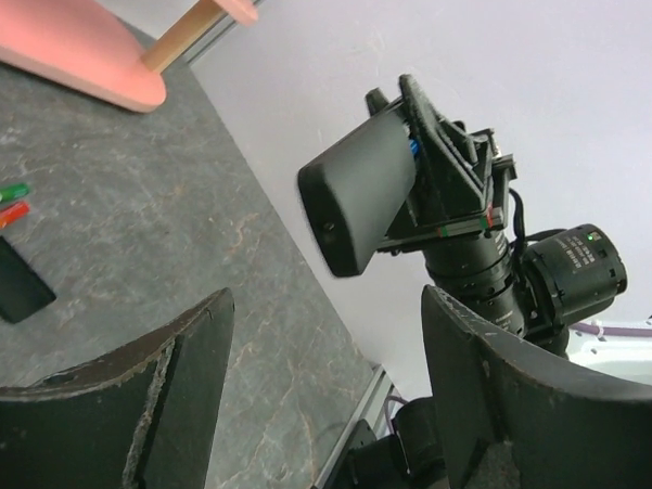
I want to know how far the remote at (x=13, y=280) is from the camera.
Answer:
Depth: 284 mm.
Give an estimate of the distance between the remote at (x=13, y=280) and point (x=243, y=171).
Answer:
Approximately 499 mm.
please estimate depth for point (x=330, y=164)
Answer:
I'd say 128 mm.
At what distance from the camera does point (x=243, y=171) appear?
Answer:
Roughly 756 mm from the viewpoint.
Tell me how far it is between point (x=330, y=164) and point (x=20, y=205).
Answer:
Around 293 mm.
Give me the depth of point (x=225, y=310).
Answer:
I'd estimate 136 mm.
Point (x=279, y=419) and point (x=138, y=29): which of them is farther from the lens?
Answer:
point (x=138, y=29)
